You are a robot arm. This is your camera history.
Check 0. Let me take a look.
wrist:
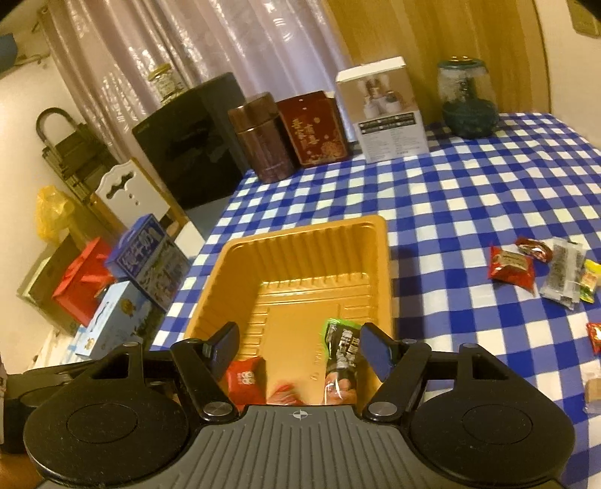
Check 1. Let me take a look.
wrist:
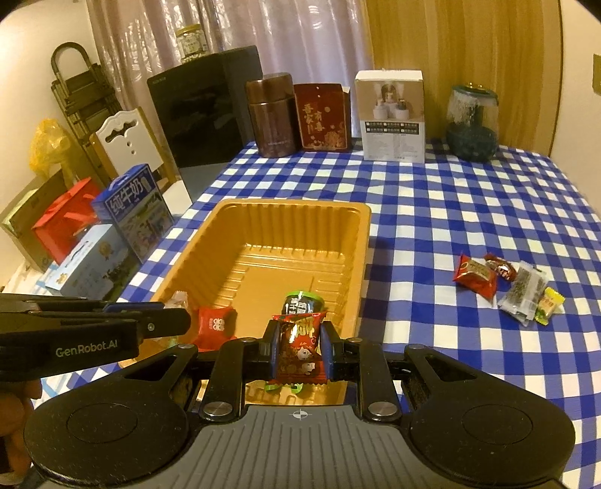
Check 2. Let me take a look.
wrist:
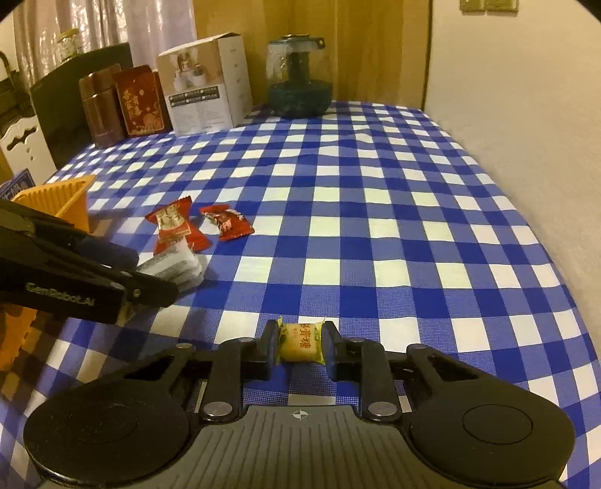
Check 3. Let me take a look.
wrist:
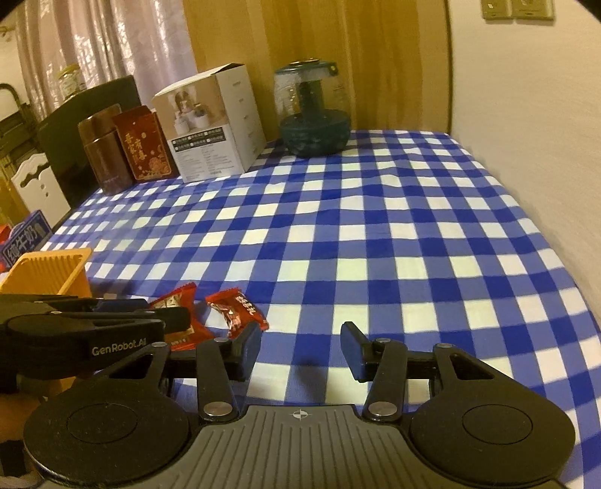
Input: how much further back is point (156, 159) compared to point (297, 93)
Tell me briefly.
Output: Looks like 10.4 cm.
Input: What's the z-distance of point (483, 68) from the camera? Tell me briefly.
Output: Somewhere near 29.4 cm.
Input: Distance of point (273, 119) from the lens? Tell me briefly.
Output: 52.1 cm from the camera.
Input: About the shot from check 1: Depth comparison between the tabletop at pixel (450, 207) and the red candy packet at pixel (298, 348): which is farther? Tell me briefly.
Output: The tabletop, by depth.
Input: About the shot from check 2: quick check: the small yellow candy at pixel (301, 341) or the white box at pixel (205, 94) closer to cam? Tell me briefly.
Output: Pretty sure it's the small yellow candy.
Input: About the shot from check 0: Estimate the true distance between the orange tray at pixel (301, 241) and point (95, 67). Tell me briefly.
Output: It's about 207.5 cm.
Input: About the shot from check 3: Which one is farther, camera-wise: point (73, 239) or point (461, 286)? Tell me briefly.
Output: Point (73, 239) is the more distant one.
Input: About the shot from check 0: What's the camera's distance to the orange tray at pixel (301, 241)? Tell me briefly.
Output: The orange tray at pixel (301, 241) sits about 34.8 cm away.
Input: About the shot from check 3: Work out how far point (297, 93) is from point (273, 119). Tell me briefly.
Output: Close to 14.5 cm.
